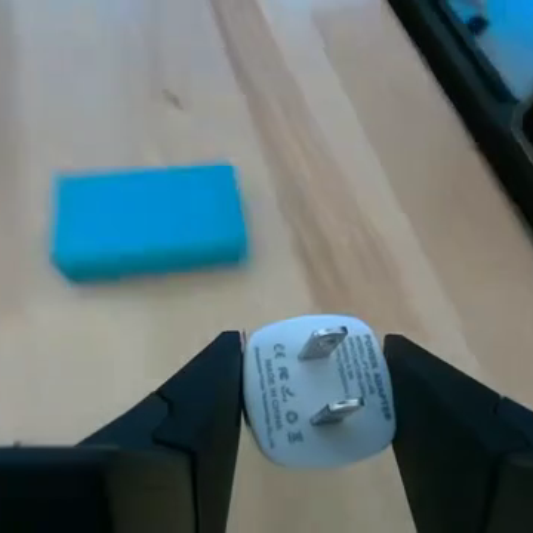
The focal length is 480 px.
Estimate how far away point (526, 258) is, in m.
0.184
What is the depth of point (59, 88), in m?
0.207
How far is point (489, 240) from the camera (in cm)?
18.6
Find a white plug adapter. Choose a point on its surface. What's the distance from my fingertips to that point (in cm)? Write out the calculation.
Where the fingertips would meet: at (311, 355), depth ~ 11.0 cm
White plug adapter: at (316, 376), depth ~ 9.3 cm
Forward = object depth - fingertip depth = 9.3 - 11.0 = -1.7 cm
Right of the fingertips ~ 0.0 cm
Down from the fingertips ~ 0.1 cm
Straight-line distance = sqrt(forward**2 + right**2 + down**2) = sqrt((-1.7)**2 + 0.0**2 + 0.1**2) = 1.7 cm
